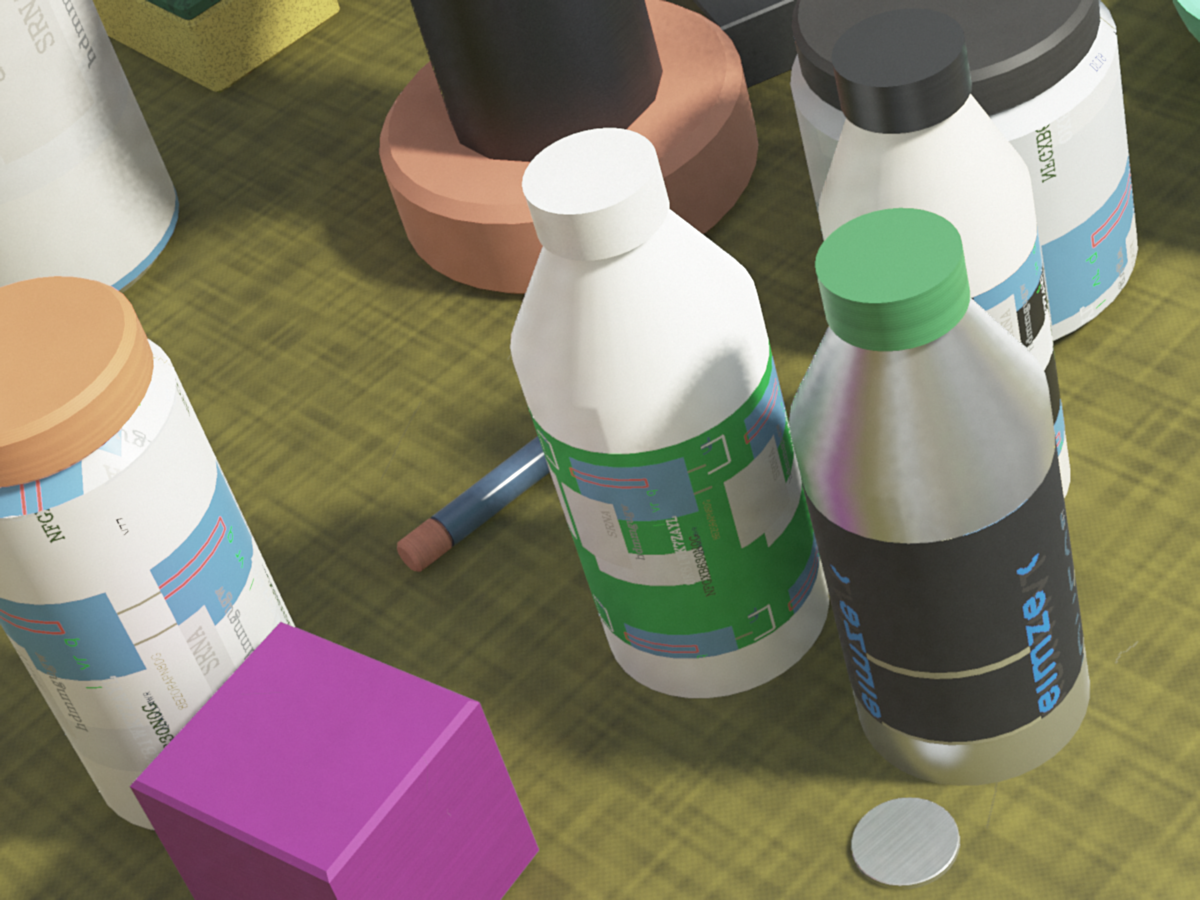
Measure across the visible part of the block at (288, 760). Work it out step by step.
Real span ≈ 7.9 cm
Edge pixels: (153, 760), (502, 760)
Span in the image = 502 - 153 = 349 px
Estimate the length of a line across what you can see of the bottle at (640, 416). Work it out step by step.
Real span ≈ 5.7 cm
Edge pixels: (540, 442), (778, 382)
Span in the image = √((778 - 540)² + (442 - 382)²) = 245 px
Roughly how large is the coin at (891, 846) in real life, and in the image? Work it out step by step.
Real span ≈ 2.4 cm
Edge pixels: (853, 855), (957, 832)
Span in the image = √((957 - 853)² + (855 - 832)²) = 107 px
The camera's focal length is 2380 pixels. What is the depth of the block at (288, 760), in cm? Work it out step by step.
Depth = focal length · real span / span in the image = 2380 · 7.9 / 349 = 53.9 cm
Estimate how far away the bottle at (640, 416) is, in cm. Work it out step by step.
Depth = focal length · real span / span in the image = 2380 · 5.7 / 245 = 55.4 cm
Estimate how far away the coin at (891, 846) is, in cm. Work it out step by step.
Depth = focal length · real span / span in the image = 2380 · 2.4 / 107 = 53.4 cm
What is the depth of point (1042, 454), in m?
0.501
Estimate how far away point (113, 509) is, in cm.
52.4
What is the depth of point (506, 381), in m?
0.699
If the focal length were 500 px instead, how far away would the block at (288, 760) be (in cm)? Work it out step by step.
Depth = focal length · real span / span in the image = 500 · 7.9 / 349 = 11.3 cm
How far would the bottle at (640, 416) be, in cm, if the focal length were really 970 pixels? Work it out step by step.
Depth = focal length · real span / span in the image = 970 · 5.7 / 245 = 22.6 cm
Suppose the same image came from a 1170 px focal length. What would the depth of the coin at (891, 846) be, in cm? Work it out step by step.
Depth = focal length · real span / span in the image = 1170 · 2.4 / 107 = 26.2 cm
